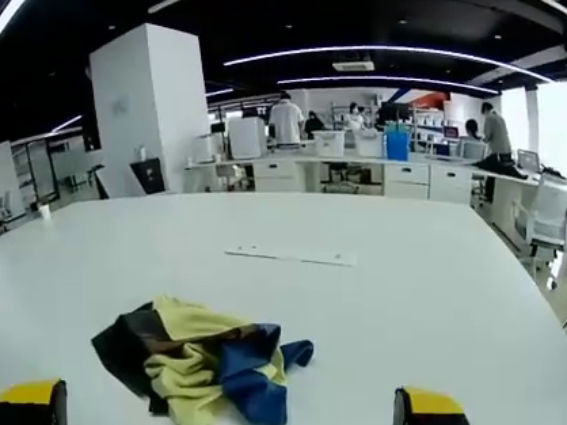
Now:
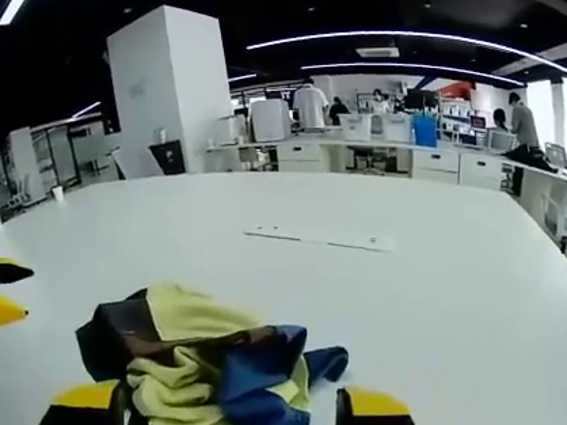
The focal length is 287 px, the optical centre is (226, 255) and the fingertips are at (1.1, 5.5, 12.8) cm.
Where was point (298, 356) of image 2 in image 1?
[275, 346]
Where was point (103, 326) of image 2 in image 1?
[125, 332]
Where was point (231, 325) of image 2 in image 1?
[222, 326]
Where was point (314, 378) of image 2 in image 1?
[288, 362]
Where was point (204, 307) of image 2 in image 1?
[199, 314]
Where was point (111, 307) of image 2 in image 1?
[129, 317]
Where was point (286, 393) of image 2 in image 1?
[268, 372]
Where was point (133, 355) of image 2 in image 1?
[151, 352]
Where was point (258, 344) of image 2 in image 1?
[246, 337]
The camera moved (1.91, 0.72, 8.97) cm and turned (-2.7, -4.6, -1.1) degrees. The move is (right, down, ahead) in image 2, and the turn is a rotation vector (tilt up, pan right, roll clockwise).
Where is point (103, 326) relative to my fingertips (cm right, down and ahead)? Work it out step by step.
Match in image 1: (125, 332)
Lens distortion: noticeable, but triangulation still works here
Without the rotation = (125, 332) rotated by (2.7, 4.6, 1.1) degrees = (150, 314)
Disparity in x = 150 - 103 = 47 px
Pixels from centre = 150 - 226 = -76 px
Depth = (focal length × move right - pixels from centre × move ahead) / disparity = (287 × 1.91 - (-76) × 8.97) / 47 = (548.17 - (-681.72)) / 47 = 1229.89 / 47 = 26.2 cm
Right of the camera ≈ -12.3 cm
Down from the camera ≈ 7.1 cm
From the fingertips = (right, down, depth) - fingertips = (-12.3, 7.1, 26.2) - (1.1, 5.5, 12.8) = (-13.4, 1.6, 13.4) cm
If I closed now, would that point be between the fingertips? no
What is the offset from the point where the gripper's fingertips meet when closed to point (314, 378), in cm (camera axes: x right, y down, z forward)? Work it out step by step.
Match in image 1: (288, 362)
Lens distortion: noticeable, but triangulation still works here
Without the rotation = (288, 362) rotated by (2.7, 4.6, 1.1) degrees = (309, 350)
Disparity in y = 350 - 378 = -28 px
Pixels from centre = 350 - 255 = 95 px
Depth = (focal length × move down - pixels from centre × move ahead) / disparity = (287 × 0.72 - 95 × 8.97) / (-28) = (206.64 - 852.15) / (-28) = -645.51 / (-28) = 23.1 cm
Right of the camera ≈ 7.8 cm
Down from the camera ≈ 10.9 cm
From the fingertips = (right, down, depth) - fingertips = (7.8, 10.9, 23.1) - (1.1, 5.5, 12.8) = (6.7, 5.4, 10.3) cm
If I closed now, would that point be between the fingertips? no
